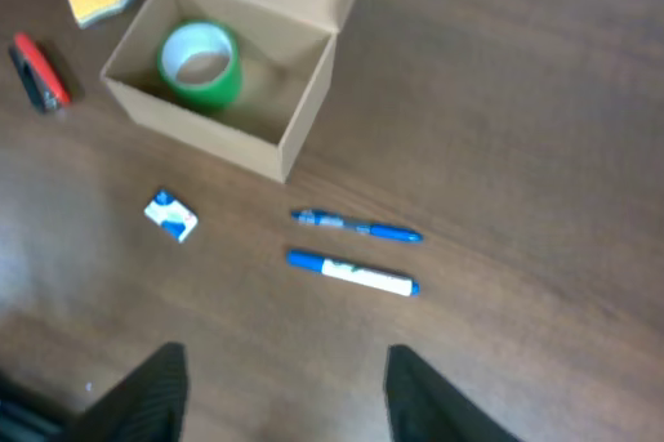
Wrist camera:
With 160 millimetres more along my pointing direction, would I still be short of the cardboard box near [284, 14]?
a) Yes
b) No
a) Yes
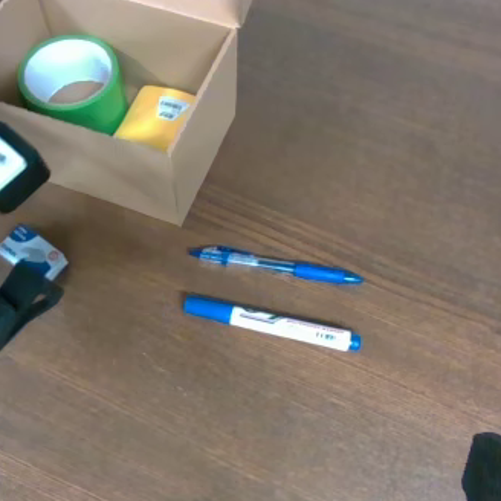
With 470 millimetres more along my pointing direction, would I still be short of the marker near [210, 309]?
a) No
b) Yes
a) No
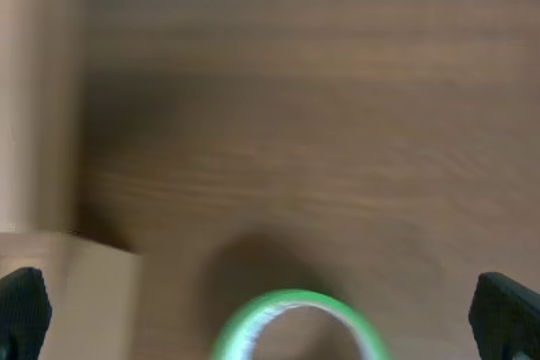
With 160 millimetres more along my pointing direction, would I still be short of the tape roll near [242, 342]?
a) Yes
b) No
b) No
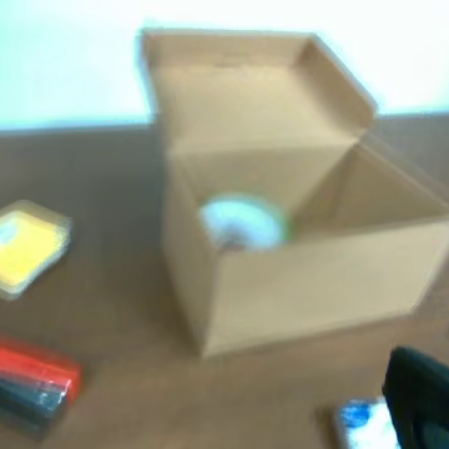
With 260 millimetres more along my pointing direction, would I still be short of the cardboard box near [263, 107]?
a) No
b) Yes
b) Yes
